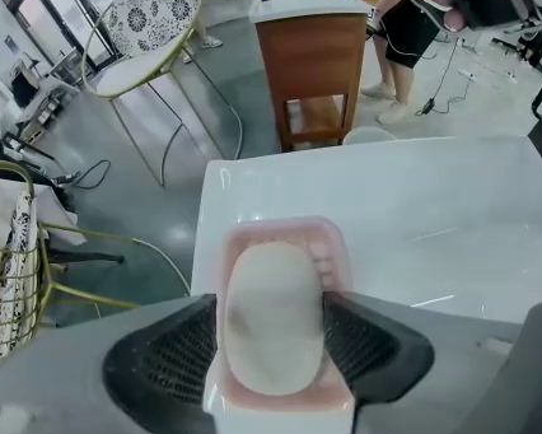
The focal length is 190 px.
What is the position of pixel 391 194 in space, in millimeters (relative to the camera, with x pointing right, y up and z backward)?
(100, 18, -144)

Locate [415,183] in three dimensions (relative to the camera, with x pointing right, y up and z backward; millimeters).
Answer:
(126, 27, -143)

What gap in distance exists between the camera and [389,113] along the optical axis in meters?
1.08

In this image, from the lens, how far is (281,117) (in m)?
0.86

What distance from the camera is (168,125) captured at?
1021 millimetres

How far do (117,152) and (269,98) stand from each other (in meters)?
1.07

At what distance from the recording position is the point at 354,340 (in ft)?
0.23

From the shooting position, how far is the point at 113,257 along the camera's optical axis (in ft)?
2.25

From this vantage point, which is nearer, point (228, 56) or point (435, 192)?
point (435, 192)

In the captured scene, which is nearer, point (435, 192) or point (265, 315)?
point (265, 315)

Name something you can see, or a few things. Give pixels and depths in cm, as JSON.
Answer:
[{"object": "soap dish", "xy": [289, 227], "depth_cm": 14.5}]

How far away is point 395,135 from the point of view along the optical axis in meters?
1.07

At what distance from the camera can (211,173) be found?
0.17m

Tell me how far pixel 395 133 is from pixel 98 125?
2.48 m

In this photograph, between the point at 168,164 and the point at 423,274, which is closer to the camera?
the point at 423,274

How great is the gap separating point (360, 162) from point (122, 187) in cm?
117.5

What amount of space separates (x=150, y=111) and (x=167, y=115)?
0.21 meters

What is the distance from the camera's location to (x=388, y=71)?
107.9 cm
